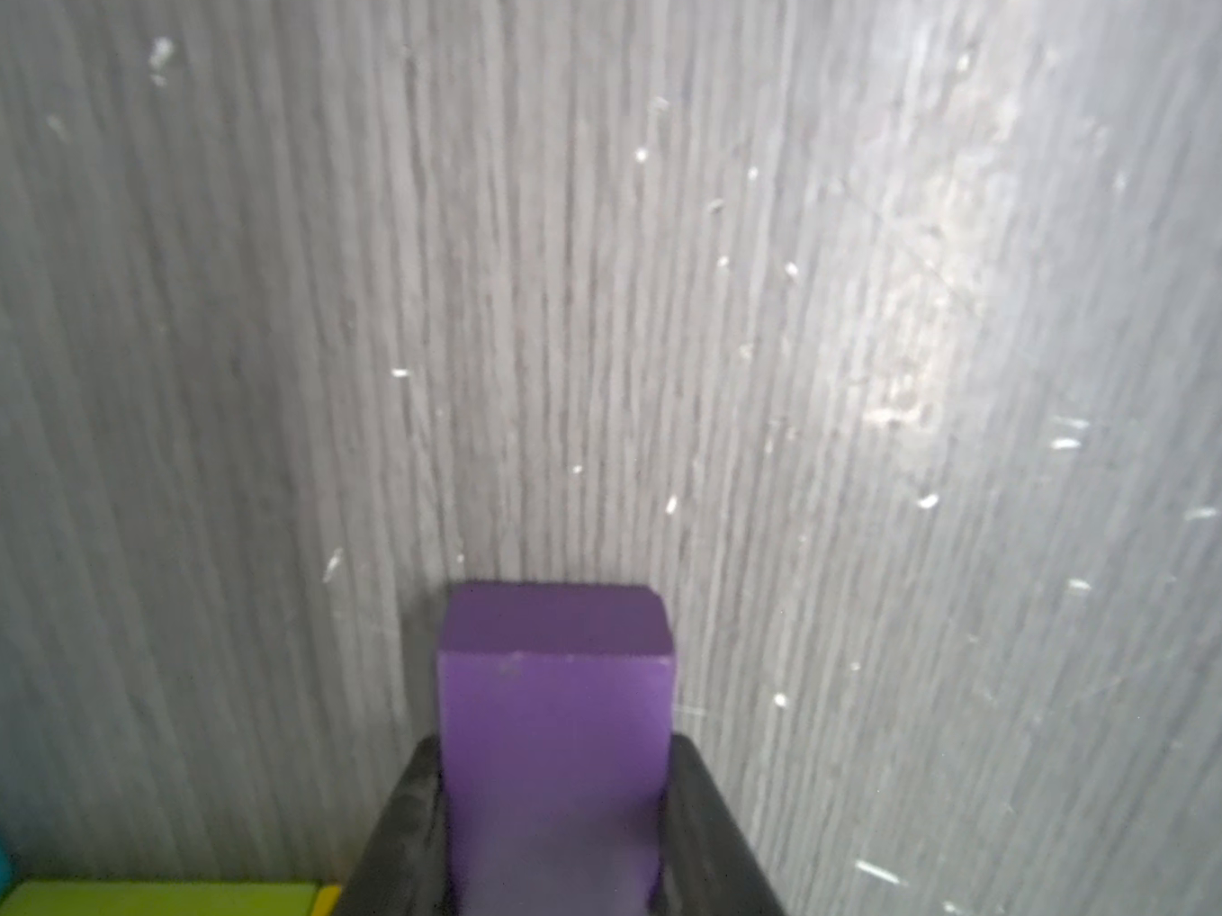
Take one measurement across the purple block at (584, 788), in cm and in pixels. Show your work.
True span ≈ 2.9 cm
Opposite edges: (445, 788), (664, 788)
Apparent span = 664 − 445 = 219 px
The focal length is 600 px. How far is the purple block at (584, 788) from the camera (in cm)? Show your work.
Distance from the camera = focal length × true span ÷ apparent span = 600 × 2.9 ÷ 219 = 7.9 cm
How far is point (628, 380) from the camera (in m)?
0.075
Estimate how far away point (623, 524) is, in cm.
8.2
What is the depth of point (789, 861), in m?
0.104
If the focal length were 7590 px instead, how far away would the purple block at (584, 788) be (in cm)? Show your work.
Distance from the camera = focal length × true span ÷ apparent span = 7590 × 2.9 ÷ 219 = 100.5 cm
